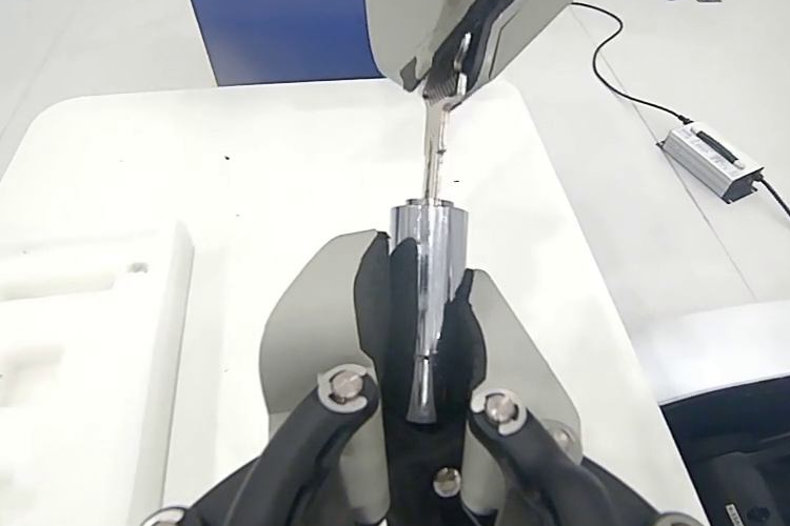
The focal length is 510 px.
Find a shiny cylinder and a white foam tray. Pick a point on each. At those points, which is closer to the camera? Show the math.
Shiny cylinder: at (429, 223), depth ≈ 12.0 cm
White foam tray: at (3, 469), depth ≈ 31.1 cm
Depths: 12.0 < 31.1
Closer to the camera: shiny cylinder
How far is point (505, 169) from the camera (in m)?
0.554
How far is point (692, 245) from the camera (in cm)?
129.1
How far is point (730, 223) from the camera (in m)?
1.346
